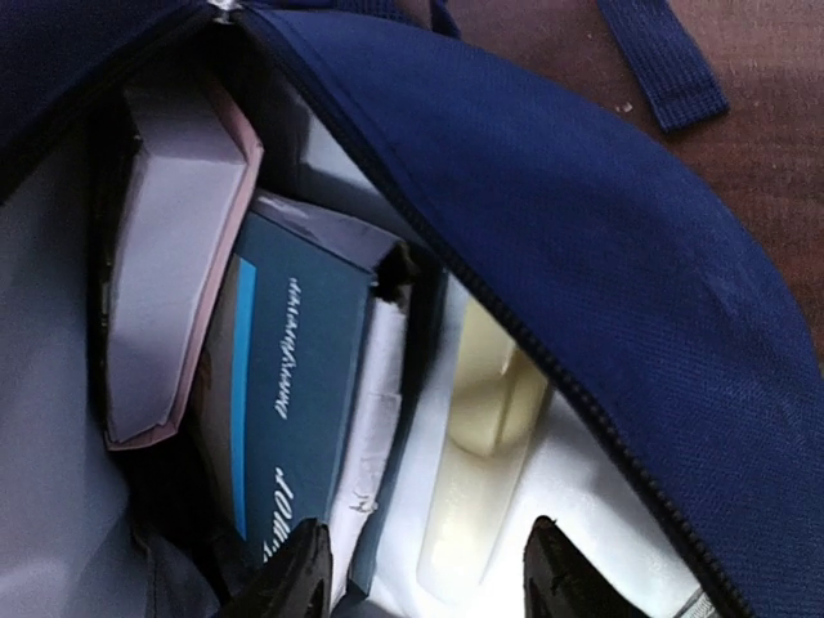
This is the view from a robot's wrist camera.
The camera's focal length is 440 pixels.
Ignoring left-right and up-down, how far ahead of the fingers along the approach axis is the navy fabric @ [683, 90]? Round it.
6cm
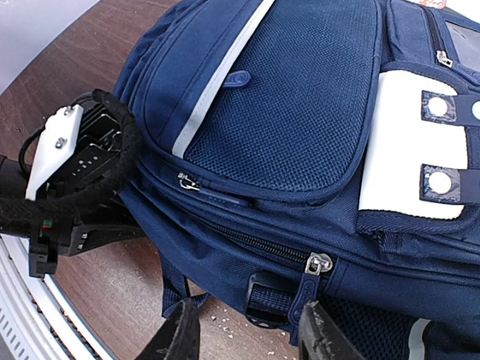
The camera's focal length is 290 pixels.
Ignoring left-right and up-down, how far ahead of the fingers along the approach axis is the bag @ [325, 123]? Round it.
10cm
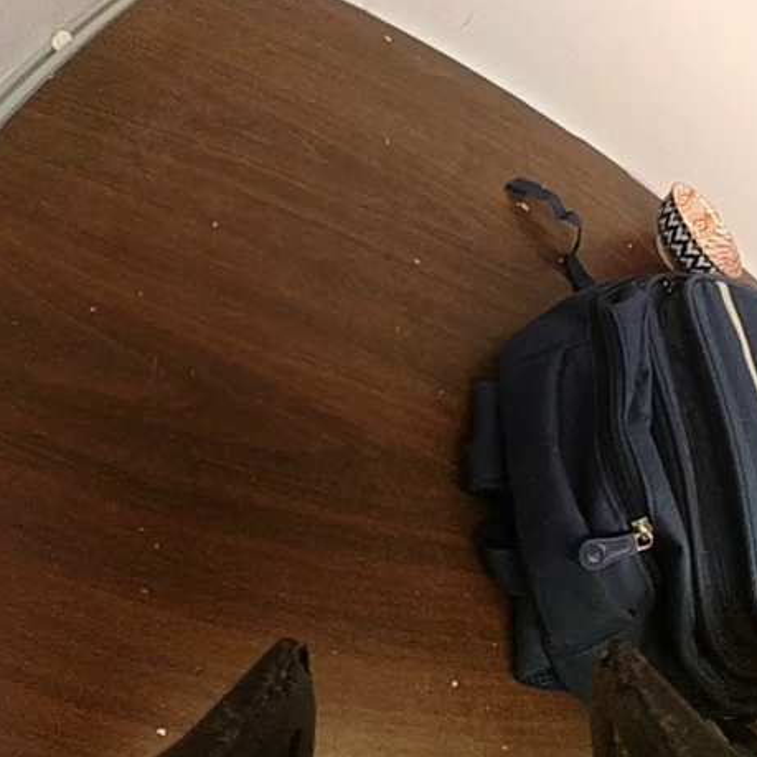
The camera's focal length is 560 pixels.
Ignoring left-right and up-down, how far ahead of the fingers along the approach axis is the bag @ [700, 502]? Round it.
15cm
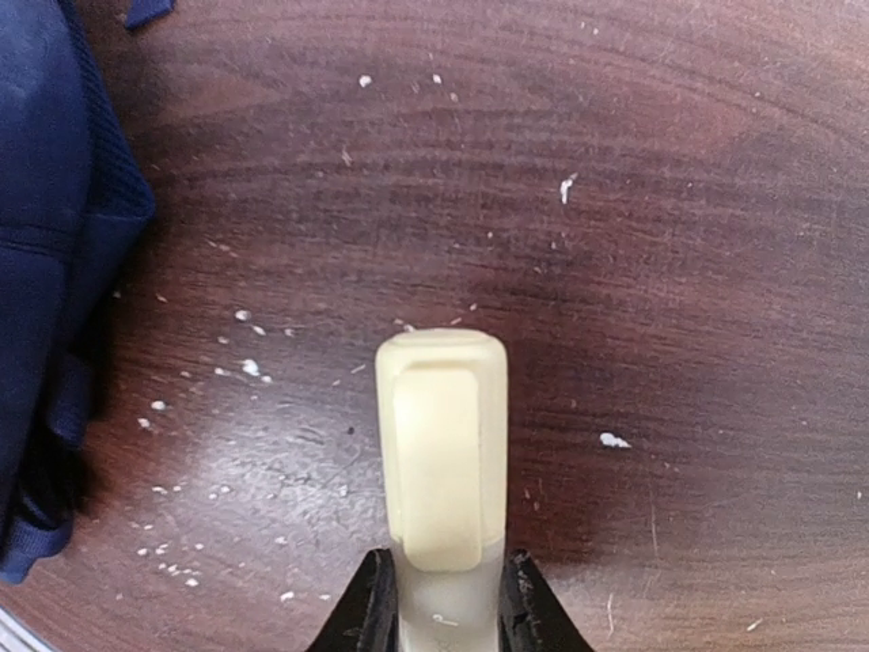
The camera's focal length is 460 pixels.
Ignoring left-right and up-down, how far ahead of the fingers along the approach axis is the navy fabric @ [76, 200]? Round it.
4cm
